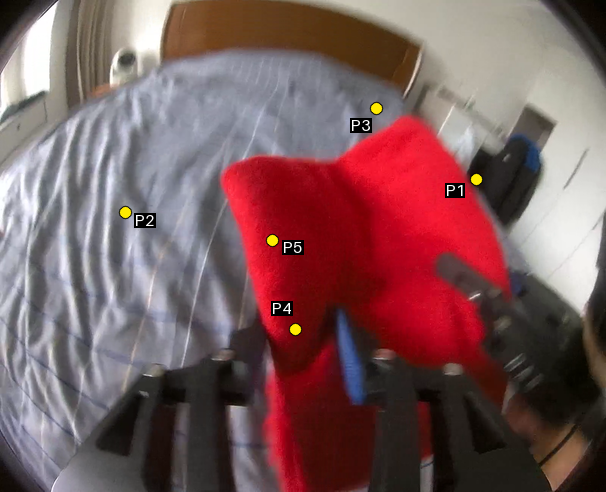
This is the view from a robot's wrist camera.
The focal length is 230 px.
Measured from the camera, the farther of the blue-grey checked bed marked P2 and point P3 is point P3.
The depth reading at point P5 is 12.0 cm.
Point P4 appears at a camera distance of 11.0 cm.
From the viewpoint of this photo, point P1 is 134.2 cm away.
